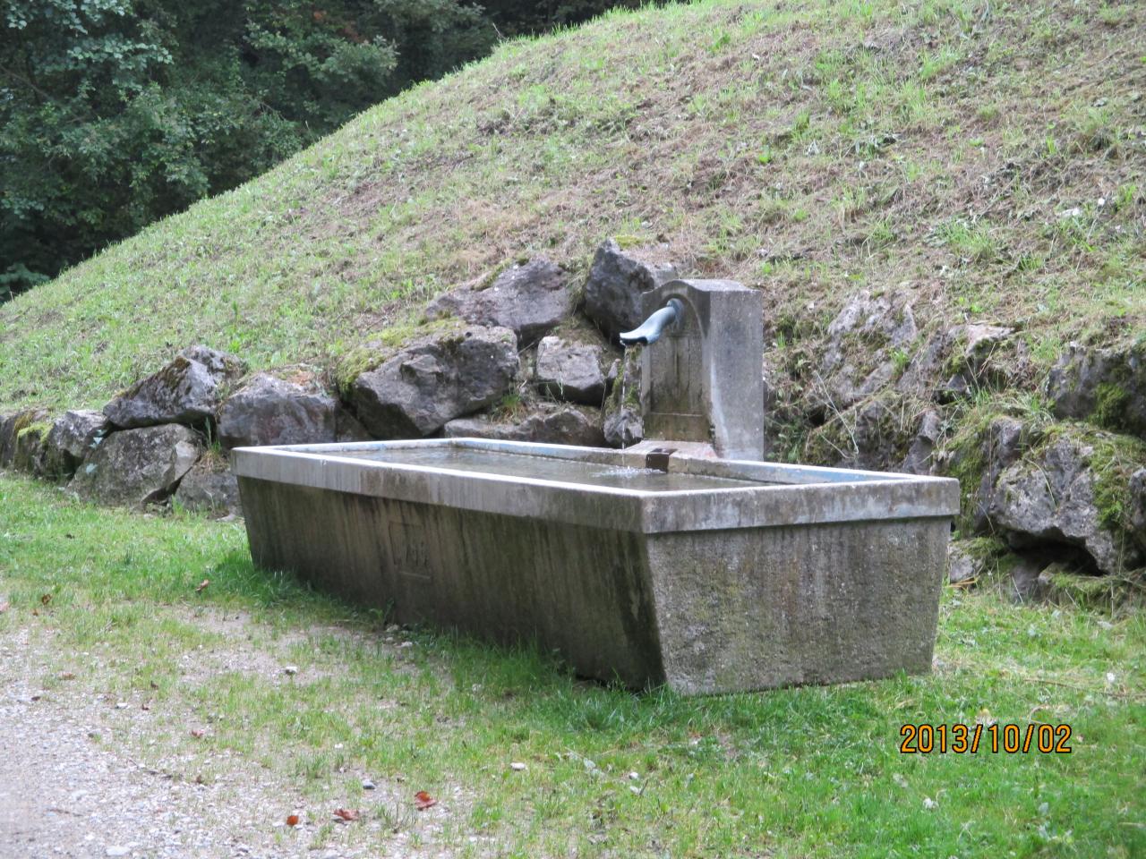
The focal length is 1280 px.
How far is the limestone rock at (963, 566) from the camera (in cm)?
737.9
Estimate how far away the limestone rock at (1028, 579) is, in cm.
711.3
